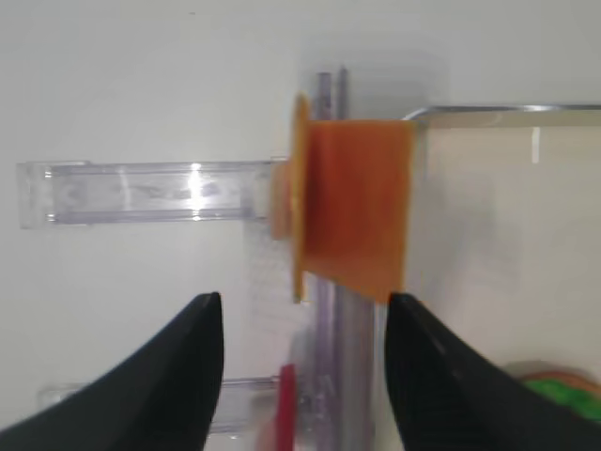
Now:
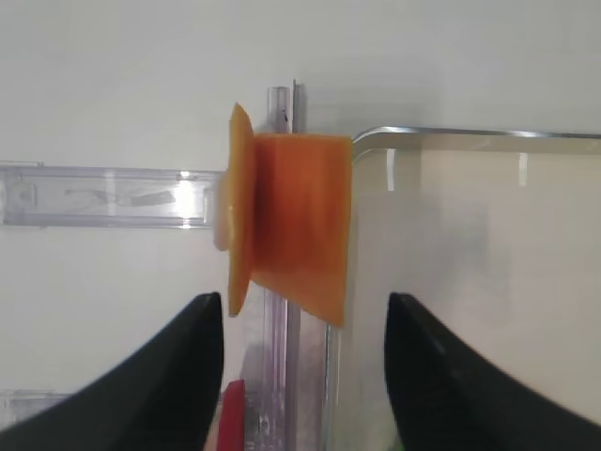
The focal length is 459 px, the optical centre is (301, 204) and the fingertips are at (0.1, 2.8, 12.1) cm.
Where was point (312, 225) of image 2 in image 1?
[367, 209]
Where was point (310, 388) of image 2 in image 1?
[358, 370]
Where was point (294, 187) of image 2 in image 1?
[350, 173]
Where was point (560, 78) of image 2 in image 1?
out of view
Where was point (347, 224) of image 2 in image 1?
[407, 207]
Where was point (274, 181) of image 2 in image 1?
[329, 168]
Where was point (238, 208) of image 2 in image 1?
[304, 197]
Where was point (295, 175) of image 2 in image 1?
[350, 161]
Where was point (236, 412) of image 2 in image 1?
[287, 394]
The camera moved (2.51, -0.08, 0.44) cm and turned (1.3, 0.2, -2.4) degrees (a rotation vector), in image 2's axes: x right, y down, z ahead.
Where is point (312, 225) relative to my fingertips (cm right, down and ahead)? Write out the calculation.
Match in image 1: (367, 209)
Lens distortion: small
With the camera's turn undone = (367, 209) rotated by (-1.3, -0.2, 2.4) degrees = (365, 222)
Parallax in x = 365 - 312 = 53 px
Pixels from centre = 365 - 301 = 64 px
Depth = (focal length * move right - pixels from centre * move ahead) / parallax = (459 * 2.51 - 64 * 0.44) / 53 = (1152.09 - 28.16) / 53 = 1123.93 / 53 = 21.2 cm
Right of the camera = (x - centre x) * depth / focal length = (312 - 301) * 21.2 / 459 = 0.5 cm
Down from the camera = (y - centre y) * depth / focal length = (225 - 204) * 21.2 / 459 = 1.0 cm
Offset = (right, down, depth) - fingertips = (0.5, 1.0, 21.2) - (0.1, 2.8, 12.1) = (0.4, -1.8, 9.1) cm
Between the fingers? no
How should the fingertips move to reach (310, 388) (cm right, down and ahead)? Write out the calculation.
Match in image 1: (358, 370)
Lens distortion: small
With the camera's turn undone = (358, 370) rotated by (-1.3, -0.2, 2.4) degrees = (350, 384)
Parallax in x = 350 - 310 = 40 px
Pixels from centre = 350 - 301 = 49 px
Depth = (focal length * move right - pixels from centre * move ahead) / parallax = (459 * 2.51 - 49 * 0.44) / 40 = (1152.09 - 21.56) / 40 = 1130.53 / 40 = 28.3 cm
Right of the camera = (x - centre x) * depth / focal length = (310 - 301) * 28.3 / 459 = 0.6 cm
Down from the camera = (y - centre y) * depth / focal length = (388 - 204) * 28.3 / 459 = 11.3 cm
Offset = (right, down, depth) - fingertips = (0.6, 11.3, 28.3) - (0.1, 2.8, 12.1) = (0.5, 8.5, 16.2) cm
Between the fingers? no
